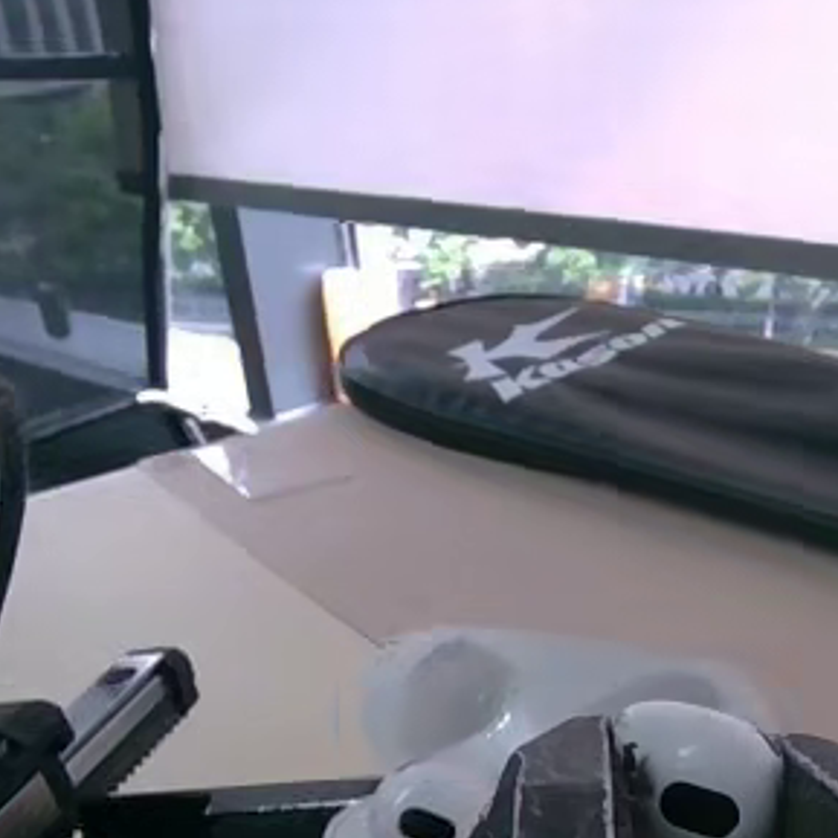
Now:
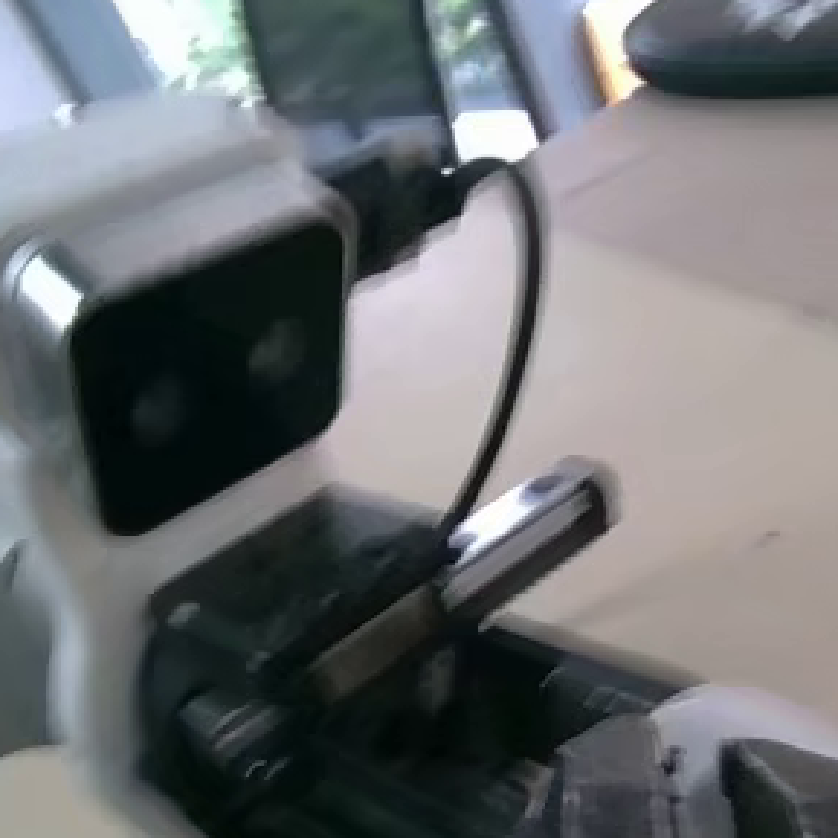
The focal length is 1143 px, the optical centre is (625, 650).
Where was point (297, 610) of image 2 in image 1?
moved
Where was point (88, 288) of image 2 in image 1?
out of view
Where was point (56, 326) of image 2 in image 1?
out of view
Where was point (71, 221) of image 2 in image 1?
out of view
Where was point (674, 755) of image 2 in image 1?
on the gripper
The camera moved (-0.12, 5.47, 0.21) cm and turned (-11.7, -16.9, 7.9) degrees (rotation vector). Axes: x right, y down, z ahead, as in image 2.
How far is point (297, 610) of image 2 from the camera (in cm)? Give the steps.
Same point in image 1: it moved, so can't triangulate
Depth by eye ≈ 15.1 cm
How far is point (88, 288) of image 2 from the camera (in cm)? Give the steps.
Same point in image 1: out of view, so can't triangulate
Depth by eye ≈ 12.2 cm
